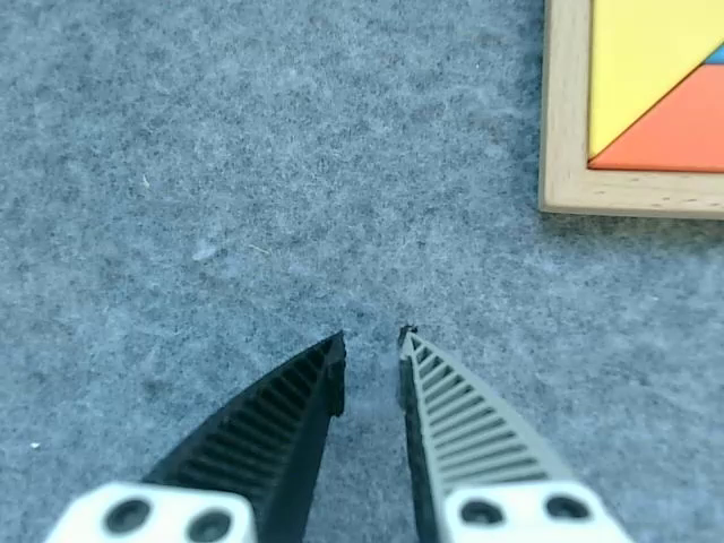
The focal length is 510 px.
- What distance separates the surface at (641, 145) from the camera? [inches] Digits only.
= 5
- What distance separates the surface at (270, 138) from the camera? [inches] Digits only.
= 6
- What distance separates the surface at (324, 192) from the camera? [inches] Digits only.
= 5
